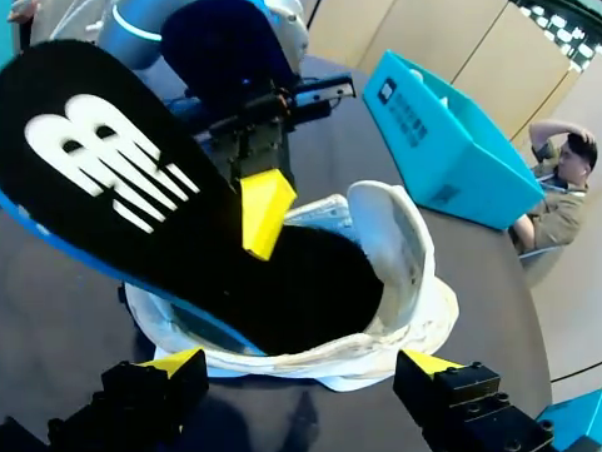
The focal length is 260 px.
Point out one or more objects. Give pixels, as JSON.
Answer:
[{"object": "black foam insole", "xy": [95, 163]}]

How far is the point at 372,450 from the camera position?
0.17 meters

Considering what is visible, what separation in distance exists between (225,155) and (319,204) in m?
0.06

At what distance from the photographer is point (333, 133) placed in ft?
1.41

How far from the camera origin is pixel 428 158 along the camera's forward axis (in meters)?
0.36

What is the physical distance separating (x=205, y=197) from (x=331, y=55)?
2.08 m

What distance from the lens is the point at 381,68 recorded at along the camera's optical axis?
1.661 feet

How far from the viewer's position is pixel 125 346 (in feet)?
0.53

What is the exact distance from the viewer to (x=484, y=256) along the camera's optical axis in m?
0.39

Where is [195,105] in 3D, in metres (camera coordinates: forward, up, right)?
(0.166, 0.088, -0.074)

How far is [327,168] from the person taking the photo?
0.36 meters

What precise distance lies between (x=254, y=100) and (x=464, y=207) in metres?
0.40

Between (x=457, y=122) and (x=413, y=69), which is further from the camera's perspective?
(x=413, y=69)

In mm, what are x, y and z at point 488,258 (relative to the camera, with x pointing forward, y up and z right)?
(392, -49, 344)

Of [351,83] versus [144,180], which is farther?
[351,83]

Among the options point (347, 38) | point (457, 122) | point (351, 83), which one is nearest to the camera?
point (351, 83)

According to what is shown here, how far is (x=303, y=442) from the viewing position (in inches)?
6.32

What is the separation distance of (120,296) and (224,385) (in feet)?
0.38
